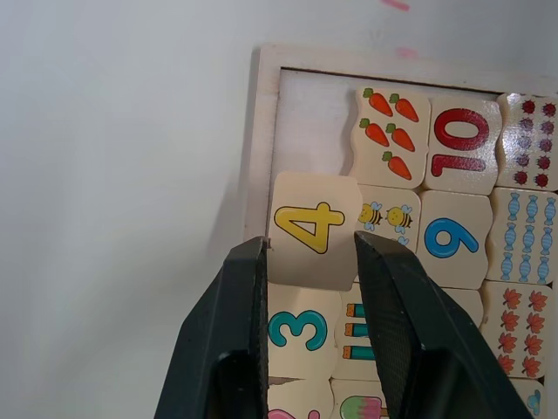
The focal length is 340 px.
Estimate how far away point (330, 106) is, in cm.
12.7
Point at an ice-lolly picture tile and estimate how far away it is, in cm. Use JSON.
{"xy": [316, 209], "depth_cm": 10.2}
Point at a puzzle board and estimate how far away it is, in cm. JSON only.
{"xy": [302, 130], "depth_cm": 12.7}
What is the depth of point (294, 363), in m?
0.127
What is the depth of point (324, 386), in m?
0.127
